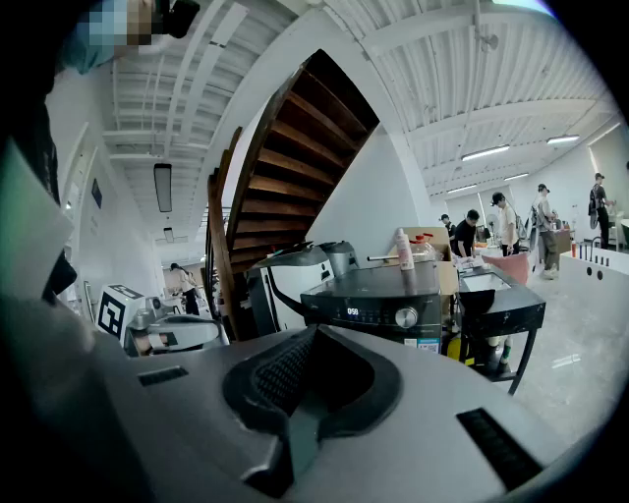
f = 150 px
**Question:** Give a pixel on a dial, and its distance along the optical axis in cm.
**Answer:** <405, 317>, 38 centimeters

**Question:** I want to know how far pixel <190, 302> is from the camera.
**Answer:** 346 centimeters.

